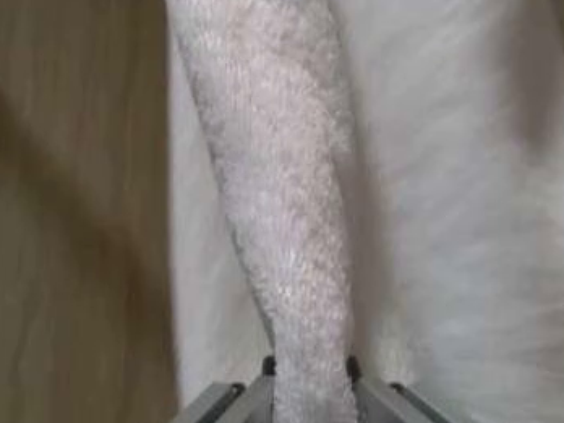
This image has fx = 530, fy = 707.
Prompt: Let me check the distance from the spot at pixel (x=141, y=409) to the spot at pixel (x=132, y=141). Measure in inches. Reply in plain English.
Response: distance from the spot at pixel (x=141, y=409) to the spot at pixel (x=132, y=141) is roughly 14.5 inches

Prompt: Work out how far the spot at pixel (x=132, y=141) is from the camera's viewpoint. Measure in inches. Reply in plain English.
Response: The range from the camera to the spot at pixel (x=132, y=141) is 39.2 inches.

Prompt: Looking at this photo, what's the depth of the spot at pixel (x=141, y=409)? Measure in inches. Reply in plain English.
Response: The camera depth at the spot at pixel (x=141, y=409) is 36.8 inches.

